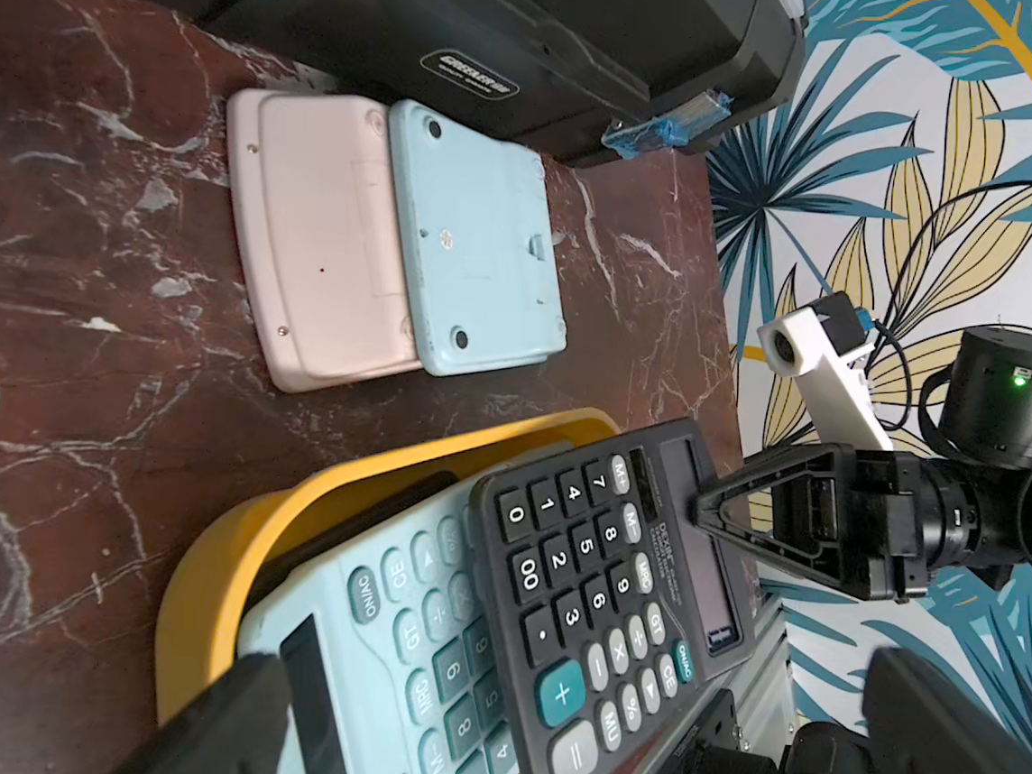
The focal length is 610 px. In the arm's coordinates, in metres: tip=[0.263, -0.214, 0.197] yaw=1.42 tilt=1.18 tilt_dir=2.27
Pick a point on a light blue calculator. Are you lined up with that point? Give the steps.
Light blue calculator: at (398, 756)
Spot straight below the gripper: (73, 605)
Gap right in the picture ≈ 0.082 m
Gap up in the picture ≈ -0.049 m
Picture right, in the arm's axes = (cos(yaw), sin(yaw)) = (cos(1.42), sin(1.42)) = (0.150, 0.989)
Picture up, in the arm's axes = (-sin(yaw), cos(yaw)) = (-0.989, 0.150)
Move = gap right × picture right + gap up × picture up = 0.082 × (0.150, 0.989) + (-0.049) × (-0.989, 0.150) = (0.061, 0.074) m
Target = tip + move = (0.263, -0.214) + (0.061, 0.074) = (0.324, -0.140) m
Length of the move = √(0.061² + 0.074²) = 0.096 m
Lined up (within 0.02 m)? 0.096 ≥ 0.02, so no
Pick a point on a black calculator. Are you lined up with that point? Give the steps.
Black calculator: at (620, 629)
Spot straight below the gripper: (73, 605)
Gap right in the picture ≈ 0.161 m
Gap up in the picture ≈ -0.017 m
Picture right, in the arm's axes = (cos(yaw), sin(yaw)) = (cos(1.42), sin(1.42)) = (0.150, 0.989)
Picture up, in the arm's axes = (-sin(yaw), cos(yaw)) = (-0.989, 0.150)
Move = gap right × picture right + gap up × picture up = 0.161 × (0.150, 0.989) + (-0.017) × (-0.989, 0.150) = (0.041, 0.157) m
Target = tip + move = (0.263, -0.214) + (0.041, 0.157) = (0.304, -0.057) m
Length of the move = √(0.041² + 0.157²) = 0.162 m
Lined up (within 0.02 m)? 0.162 ≥ 0.02, so no
